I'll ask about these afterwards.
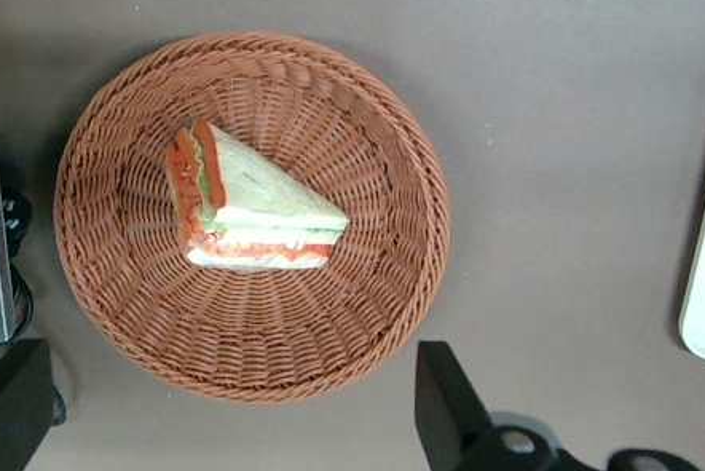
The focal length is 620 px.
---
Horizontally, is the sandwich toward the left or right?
Left.
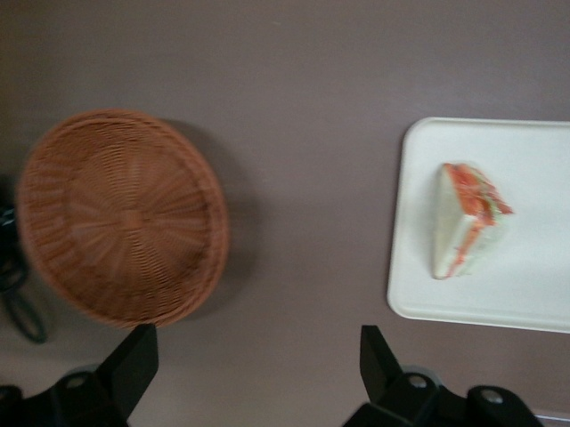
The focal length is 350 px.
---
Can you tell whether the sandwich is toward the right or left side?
Right.
